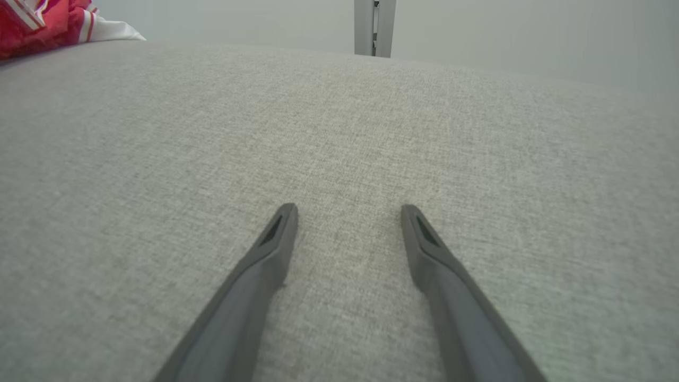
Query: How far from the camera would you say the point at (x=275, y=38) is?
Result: 23.1 inches
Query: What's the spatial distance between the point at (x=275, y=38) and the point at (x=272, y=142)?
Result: 22.3 inches
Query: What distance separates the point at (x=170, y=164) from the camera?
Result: 4.9 inches
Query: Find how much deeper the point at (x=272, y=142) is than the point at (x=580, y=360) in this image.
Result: 2.7 inches
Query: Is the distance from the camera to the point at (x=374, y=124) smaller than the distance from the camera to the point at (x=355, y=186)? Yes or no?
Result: no
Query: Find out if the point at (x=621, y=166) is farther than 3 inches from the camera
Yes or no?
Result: yes
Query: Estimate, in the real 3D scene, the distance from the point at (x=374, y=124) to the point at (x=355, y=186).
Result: 2.0 inches
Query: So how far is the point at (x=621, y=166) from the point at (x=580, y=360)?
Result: 4.2 inches
